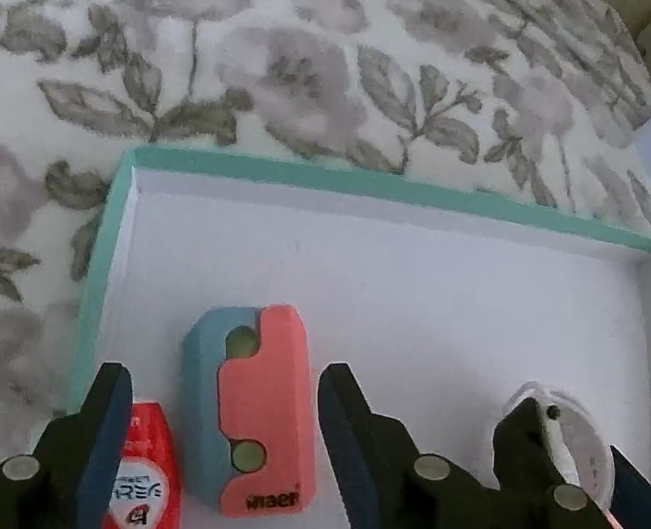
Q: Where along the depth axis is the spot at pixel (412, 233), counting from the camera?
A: Approximately 214 millimeters.
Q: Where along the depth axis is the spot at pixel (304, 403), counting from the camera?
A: Approximately 158 millimeters.
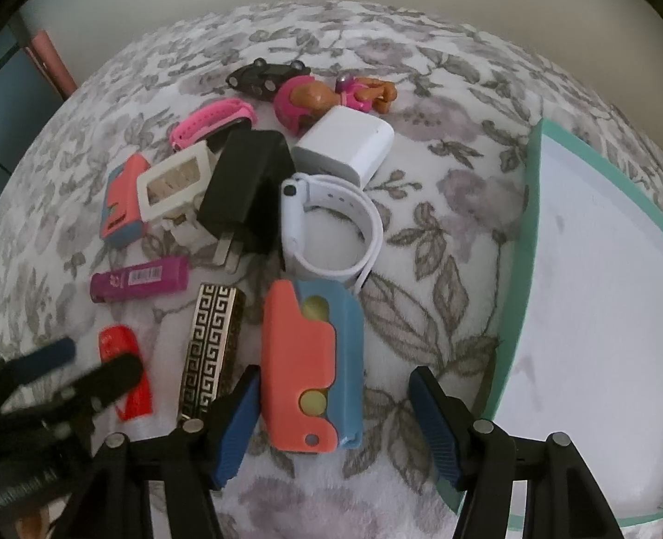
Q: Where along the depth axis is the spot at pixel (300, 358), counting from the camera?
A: Approximately 105 millimeters.
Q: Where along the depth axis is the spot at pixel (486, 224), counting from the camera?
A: Approximately 144 millimeters.
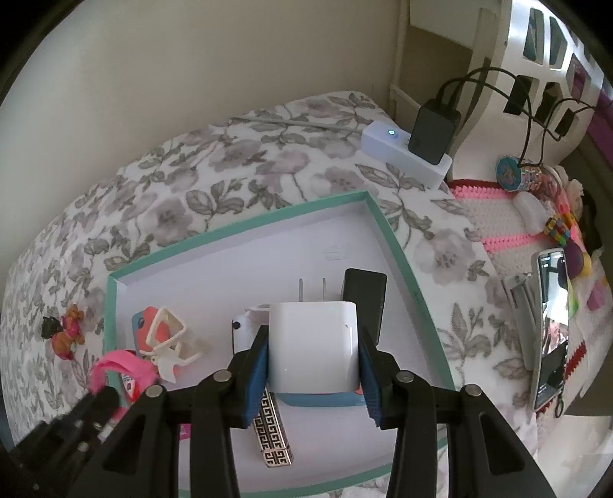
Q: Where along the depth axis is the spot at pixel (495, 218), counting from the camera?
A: Approximately 245 millimeters.
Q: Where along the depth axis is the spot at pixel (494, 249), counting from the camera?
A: Approximately 226 millimeters.
